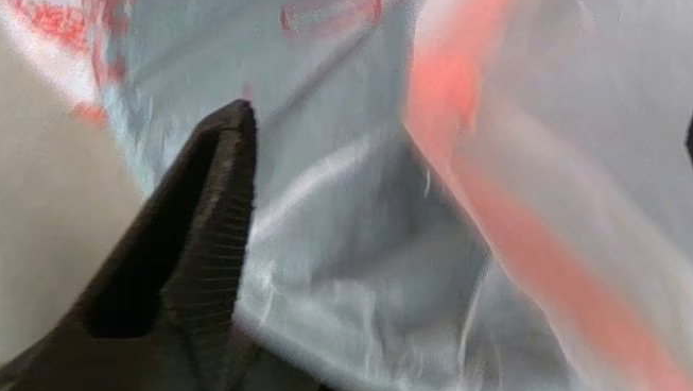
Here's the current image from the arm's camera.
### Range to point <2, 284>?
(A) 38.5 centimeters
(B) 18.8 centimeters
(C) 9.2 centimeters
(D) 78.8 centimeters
(D)

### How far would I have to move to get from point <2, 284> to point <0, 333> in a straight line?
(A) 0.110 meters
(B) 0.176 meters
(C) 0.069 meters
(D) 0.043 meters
(C)

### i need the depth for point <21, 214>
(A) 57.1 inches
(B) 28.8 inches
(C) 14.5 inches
(B)

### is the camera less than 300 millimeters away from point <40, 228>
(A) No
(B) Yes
(A)

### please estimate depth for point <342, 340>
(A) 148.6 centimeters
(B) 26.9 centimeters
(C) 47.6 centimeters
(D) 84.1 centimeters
(B)

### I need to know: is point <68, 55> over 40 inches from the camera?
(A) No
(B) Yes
(A)

